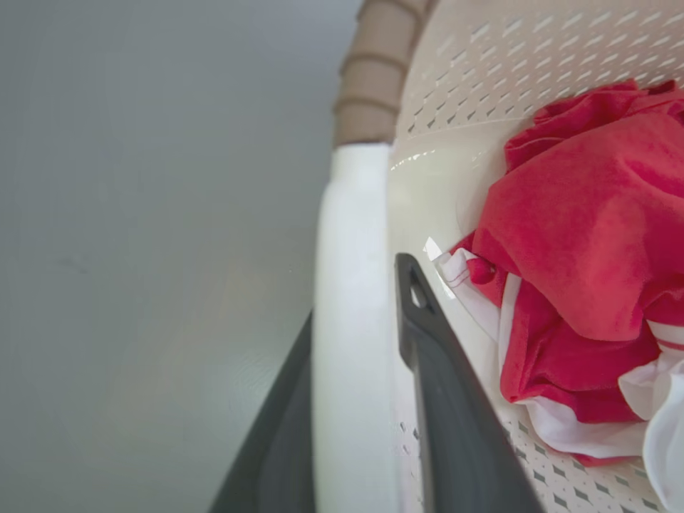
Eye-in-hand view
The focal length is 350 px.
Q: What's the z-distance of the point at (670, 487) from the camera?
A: 12.3 cm
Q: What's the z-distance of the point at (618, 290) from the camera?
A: 13.2 cm
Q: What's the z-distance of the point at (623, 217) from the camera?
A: 12.8 cm
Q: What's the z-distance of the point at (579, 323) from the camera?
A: 13.5 cm
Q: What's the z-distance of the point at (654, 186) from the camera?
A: 12.7 cm
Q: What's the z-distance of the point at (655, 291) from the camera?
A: 14.0 cm
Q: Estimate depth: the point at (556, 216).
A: 14.0 cm
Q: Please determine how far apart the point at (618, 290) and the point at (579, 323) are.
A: 2.1 cm
